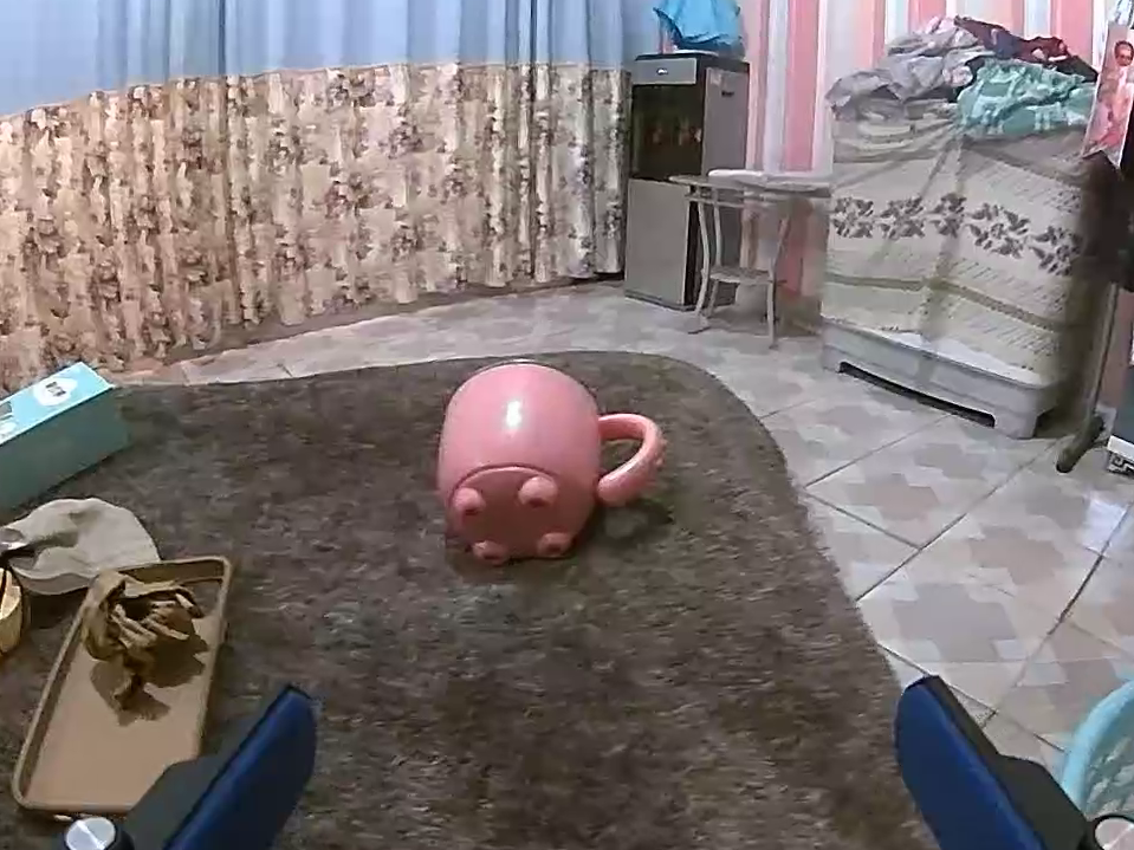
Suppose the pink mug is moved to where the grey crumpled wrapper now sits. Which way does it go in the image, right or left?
left
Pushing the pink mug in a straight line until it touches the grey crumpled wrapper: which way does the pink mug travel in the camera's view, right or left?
left
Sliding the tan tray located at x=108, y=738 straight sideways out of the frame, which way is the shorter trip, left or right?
left
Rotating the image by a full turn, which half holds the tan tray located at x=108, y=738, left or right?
left
